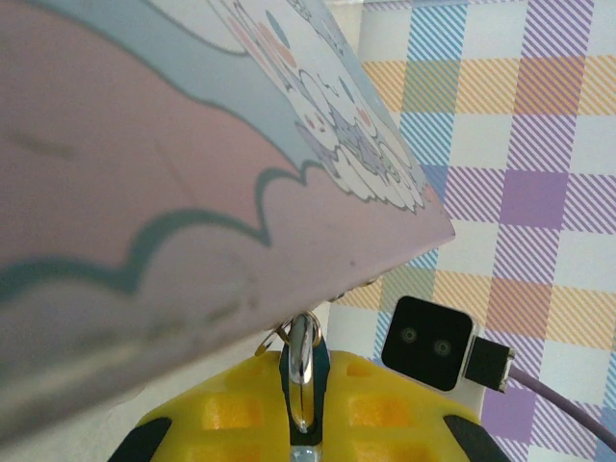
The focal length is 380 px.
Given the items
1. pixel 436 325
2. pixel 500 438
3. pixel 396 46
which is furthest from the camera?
pixel 396 46

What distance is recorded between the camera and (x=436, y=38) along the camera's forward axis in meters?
0.638

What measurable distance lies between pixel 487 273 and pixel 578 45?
1.238 ft

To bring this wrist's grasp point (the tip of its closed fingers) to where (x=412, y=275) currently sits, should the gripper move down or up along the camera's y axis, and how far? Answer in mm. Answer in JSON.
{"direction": "down", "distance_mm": 41}

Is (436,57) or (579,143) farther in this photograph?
(436,57)

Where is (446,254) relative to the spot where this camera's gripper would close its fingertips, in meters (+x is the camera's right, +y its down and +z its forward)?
(0.244, 0.003, 0.550)

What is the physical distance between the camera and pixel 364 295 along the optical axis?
68.9 centimetres

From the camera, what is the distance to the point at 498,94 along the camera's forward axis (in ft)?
2.004

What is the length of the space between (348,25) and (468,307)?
485 mm

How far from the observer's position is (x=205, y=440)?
5.8 cm

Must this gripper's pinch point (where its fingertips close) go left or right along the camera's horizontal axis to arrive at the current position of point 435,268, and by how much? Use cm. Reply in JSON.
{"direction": "right", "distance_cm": 22.8}

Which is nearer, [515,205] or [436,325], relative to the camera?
[436,325]

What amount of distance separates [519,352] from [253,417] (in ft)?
2.221

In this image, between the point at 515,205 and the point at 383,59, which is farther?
the point at 383,59

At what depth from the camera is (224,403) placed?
0.071 meters

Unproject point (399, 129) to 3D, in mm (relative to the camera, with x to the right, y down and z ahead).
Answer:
(171, -181, 662)

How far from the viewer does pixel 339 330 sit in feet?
2.312

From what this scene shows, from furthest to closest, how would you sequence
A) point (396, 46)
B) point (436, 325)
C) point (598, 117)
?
1. point (396, 46)
2. point (598, 117)
3. point (436, 325)

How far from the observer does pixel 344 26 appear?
51.9cm

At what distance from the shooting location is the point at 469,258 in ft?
2.072

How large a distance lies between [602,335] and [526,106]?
37.4cm

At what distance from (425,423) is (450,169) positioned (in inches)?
24.93

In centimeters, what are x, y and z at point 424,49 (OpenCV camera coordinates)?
(21.0, -31.4, 64.4)

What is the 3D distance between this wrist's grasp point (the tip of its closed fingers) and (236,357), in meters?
0.245

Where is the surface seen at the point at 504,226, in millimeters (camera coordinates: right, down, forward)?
(330, -9, 613)

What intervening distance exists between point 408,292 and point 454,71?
383 millimetres

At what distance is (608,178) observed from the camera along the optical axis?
0.566m
